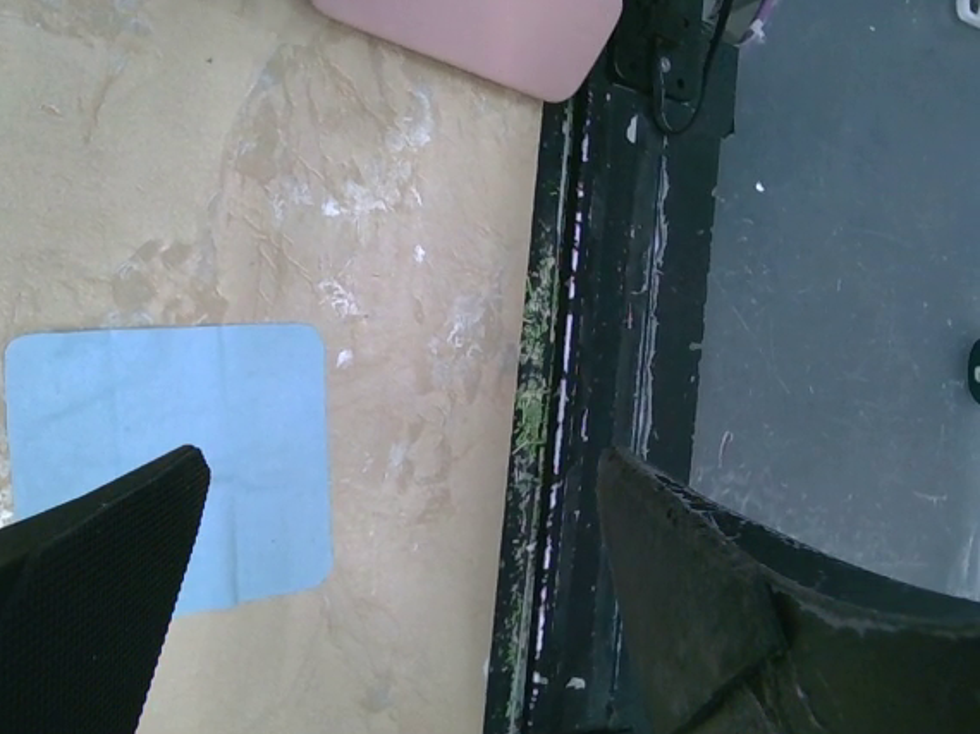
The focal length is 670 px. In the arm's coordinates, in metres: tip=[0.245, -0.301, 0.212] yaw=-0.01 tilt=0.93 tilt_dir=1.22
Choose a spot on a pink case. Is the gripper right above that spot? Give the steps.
Pink case: at (520, 11)
Where the gripper would land: (249, 412)
Error right in the picture ≈ 0.125 m
Error up in the picture ≈ 0.206 m
Picture right, in the arm's axes = (cos(yaw), sin(yaw)) = (cos(-0.01), sin(-0.01)) = (1.000, -0.010)
Picture up, in the arm's axes = (-sin(yaw), cos(yaw)) = (0.010, 1.000)
Move = error right · picture right + error up · picture up = 0.125 · (1.000, -0.010) + 0.206 · (0.010, 1.000) = (0.127, 0.205) m
Goal = tip + move = (0.245, -0.301) + (0.127, 0.205) = (0.372, -0.096) m
Distance to move = √(0.127² + 0.205²) = 0.241 m
Lined up (within 0.02 m)? 0.241 ≥ 0.02, so no
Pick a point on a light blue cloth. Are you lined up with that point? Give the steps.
Light blue cloth: at (98, 399)
Where the gripper would land: (249, 412)
Error right in the picture ≈ -0.066 m
Error up in the picture ≈ 0.007 m
Picture right, in the arm's axes = (cos(yaw), sin(yaw)) = (cos(-0.01), sin(-0.01)) = (1.000, -0.010)
Picture up, in the arm's axes = (-sin(yaw), cos(yaw)) = (0.010, 1.000)
Move = error right · picture right + error up · picture up = -0.066 · (1.000, -0.010) + 0.007 · (0.010, 1.000) = (-0.066, 0.008) m
Goal = tip + move = (0.245, -0.301) + (-0.066, 0.008) = (0.179, -0.293) m
Distance to move = √((-0.066)² + 0.008²) = 0.066 m
Lined up (within 0.02 m)? 0.066 ≥ 0.02, so no
